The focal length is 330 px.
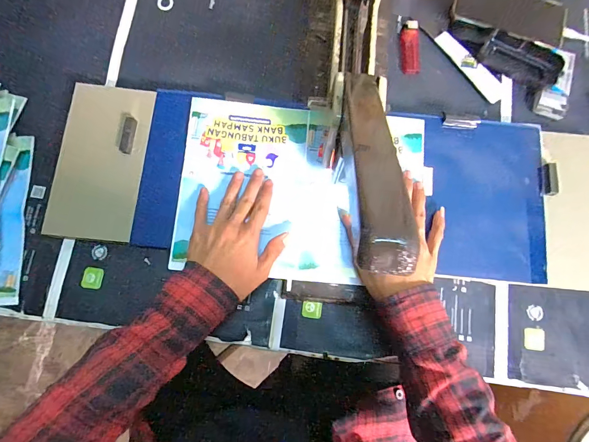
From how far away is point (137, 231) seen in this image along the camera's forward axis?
16.12 inches

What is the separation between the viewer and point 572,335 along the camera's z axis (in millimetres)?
419

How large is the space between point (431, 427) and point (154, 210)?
0.38 m

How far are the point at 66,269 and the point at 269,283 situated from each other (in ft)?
0.85

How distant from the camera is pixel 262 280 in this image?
376 millimetres

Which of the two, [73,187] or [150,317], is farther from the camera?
[73,187]

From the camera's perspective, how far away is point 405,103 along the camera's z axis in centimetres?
45.5

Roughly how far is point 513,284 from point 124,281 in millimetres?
497

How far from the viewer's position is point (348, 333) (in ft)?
1.42

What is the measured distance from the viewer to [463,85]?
0.48m

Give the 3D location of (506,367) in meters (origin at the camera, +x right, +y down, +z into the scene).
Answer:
(0.261, 0.181, 0.409)

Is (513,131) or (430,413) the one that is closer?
(430,413)

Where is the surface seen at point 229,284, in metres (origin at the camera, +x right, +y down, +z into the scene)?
(-0.069, 0.068, 0.352)

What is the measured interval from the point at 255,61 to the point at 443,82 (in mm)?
268

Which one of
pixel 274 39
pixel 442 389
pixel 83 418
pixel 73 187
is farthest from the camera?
pixel 274 39

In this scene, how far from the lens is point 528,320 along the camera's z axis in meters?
0.42

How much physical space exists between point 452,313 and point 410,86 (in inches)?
12.28

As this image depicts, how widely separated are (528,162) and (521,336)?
22.4 centimetres

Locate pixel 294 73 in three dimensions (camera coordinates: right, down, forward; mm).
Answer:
(0, -202, 455)

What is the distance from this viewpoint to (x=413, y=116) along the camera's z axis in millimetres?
448

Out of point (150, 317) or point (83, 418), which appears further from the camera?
point (150, 317)

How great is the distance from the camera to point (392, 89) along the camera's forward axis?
1.522 feet

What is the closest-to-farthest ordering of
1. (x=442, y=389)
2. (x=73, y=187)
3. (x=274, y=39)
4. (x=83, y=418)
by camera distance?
1. (x=83, y=418)
2. (x=442, y=389)
3. (x=73, y=187)
4. (x=274, y=39)
